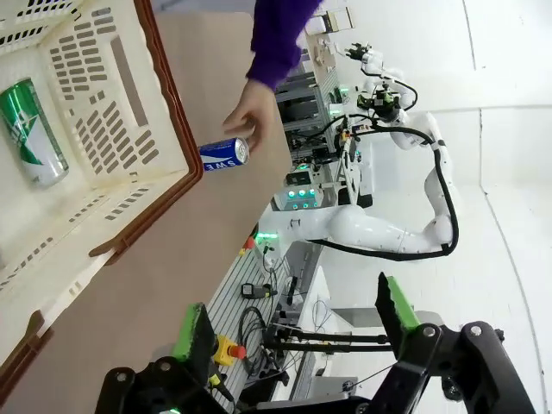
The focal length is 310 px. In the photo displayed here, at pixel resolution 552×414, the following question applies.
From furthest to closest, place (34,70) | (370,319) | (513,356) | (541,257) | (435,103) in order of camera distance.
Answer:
(435,103) > (541,257) > (513,356) > (370,319) > (34,70)

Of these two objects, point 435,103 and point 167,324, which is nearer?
point 167,324

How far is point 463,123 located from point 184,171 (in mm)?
4392

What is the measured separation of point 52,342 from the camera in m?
0.310

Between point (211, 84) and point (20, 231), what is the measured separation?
563 mm

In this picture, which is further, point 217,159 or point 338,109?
point 338,109

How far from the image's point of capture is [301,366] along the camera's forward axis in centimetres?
120.8

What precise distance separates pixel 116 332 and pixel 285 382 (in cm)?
82.6

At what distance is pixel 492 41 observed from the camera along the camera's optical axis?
108.90 inches

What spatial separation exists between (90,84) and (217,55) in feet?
1.658

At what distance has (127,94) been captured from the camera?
296 mm

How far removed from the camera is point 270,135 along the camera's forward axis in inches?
40.63

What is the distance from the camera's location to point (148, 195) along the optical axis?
0.968 ft

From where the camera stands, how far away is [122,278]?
0.444 meters

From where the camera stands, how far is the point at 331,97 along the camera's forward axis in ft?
9.035

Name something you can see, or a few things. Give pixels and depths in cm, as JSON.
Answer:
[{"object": "basket", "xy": [104, 113], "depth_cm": 32.0}, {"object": "green can", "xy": [34, 131], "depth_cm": 27.6}]

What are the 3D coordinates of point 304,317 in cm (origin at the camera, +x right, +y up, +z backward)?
(9.5, -41.6, -130.2)

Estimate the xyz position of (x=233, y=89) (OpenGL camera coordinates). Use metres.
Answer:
(-0.134, 0.365, -0.802)
